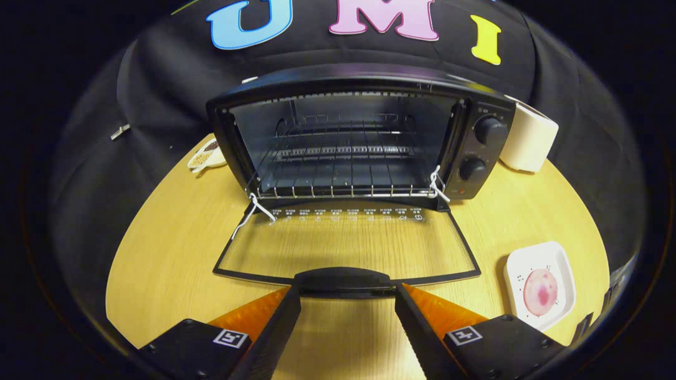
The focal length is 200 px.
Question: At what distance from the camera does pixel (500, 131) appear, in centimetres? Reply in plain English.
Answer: The camera is separated from pixel (500, 131) by 16.2 cm.

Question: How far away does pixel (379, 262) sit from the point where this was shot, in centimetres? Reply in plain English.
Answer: The depth of pixel (379, 262) is 22.3 cm.

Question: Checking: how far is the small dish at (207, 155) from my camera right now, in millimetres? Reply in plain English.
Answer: From the lens, the small dish at (207, 155) is about 453 mm away.

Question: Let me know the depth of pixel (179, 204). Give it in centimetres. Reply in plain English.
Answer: The distance from the camera to pixel (179, 204) is 33.9 cm.

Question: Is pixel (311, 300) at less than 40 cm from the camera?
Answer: yes

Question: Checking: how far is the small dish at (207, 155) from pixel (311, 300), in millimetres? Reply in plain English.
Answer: The vector from the small dish at (207, 155) to pixel (311, 300) has a length of 478 mm.

